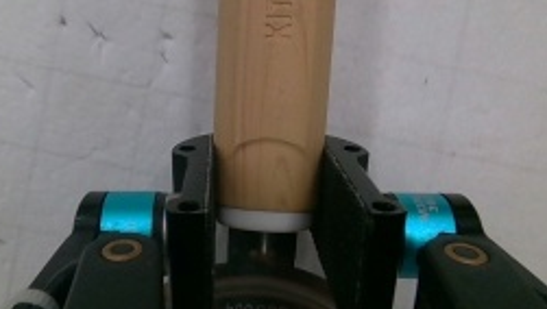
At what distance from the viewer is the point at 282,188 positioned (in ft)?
0.26

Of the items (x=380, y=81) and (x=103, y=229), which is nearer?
(x=103, y=229)

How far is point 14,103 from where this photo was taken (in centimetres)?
10.7

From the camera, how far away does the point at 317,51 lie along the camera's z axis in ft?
0.26

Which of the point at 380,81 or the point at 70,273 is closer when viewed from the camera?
the point at 70,273

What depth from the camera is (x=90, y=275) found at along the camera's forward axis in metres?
0.06

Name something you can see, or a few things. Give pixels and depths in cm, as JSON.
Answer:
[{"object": "wooden-handled utensil", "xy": [275, 22], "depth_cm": 7.7}]

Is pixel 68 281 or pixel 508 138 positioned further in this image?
pixel 508 138

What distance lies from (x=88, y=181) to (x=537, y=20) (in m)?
0.12

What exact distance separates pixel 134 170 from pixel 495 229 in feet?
0.29

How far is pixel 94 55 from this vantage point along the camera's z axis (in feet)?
0.36

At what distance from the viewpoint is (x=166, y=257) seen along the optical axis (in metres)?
0.07

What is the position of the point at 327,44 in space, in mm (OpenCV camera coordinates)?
(9, -18, 80)

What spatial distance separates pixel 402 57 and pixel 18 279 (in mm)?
107

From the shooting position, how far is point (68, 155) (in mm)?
108

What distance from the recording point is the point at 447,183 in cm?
12.0

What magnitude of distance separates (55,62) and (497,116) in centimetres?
10.7

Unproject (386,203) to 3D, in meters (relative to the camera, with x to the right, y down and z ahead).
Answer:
(0.016, 0.007, 0.072)
